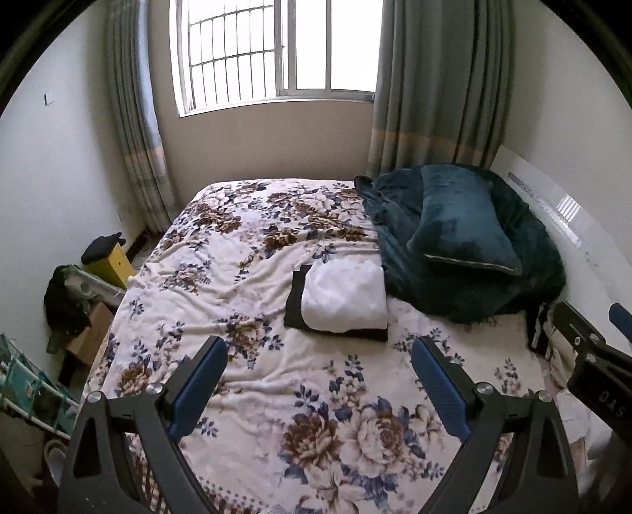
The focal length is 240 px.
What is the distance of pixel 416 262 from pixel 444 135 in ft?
3.444

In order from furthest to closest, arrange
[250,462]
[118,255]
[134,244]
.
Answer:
[134,244] → [118,255] → [250,462]

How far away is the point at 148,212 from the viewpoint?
174.5 cm

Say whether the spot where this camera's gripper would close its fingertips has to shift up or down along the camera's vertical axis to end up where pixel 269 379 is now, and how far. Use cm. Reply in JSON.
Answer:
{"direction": "down", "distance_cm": 25.4}

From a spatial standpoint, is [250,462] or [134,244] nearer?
[250,462]

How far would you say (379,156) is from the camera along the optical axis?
140.2 cm

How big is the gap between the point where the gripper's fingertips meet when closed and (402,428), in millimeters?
520

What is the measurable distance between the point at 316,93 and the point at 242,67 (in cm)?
62.2

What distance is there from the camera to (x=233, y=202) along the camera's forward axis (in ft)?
4.068

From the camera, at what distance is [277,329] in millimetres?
673

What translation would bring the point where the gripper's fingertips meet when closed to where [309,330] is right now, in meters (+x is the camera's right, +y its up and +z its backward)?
(-0.025, -0.151, -0.544)

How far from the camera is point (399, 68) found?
1.002 meters

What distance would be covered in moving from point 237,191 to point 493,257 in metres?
1.327

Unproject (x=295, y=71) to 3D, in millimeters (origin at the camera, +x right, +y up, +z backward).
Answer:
(-153, 1334, -1274)

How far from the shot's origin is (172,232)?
1047mm

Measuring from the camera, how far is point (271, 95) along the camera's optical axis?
4.751 ft

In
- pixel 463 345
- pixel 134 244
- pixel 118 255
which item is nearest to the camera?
pixel 463 345

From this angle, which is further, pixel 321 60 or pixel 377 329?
pixel 321 60

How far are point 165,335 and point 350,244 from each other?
0.766 metres

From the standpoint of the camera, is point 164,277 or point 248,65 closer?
point 164,277

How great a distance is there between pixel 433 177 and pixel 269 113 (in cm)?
112.1

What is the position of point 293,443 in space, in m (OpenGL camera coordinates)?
(-0.054, -0.402, -0.435)

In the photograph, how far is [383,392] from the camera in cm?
53.4

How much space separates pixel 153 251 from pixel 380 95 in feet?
4.884

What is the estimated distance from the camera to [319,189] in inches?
52.79

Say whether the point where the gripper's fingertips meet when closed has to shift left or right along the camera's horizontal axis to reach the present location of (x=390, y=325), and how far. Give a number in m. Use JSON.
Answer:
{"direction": "right", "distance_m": 0.219}

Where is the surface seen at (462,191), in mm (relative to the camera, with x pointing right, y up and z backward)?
(615, 310, -861)
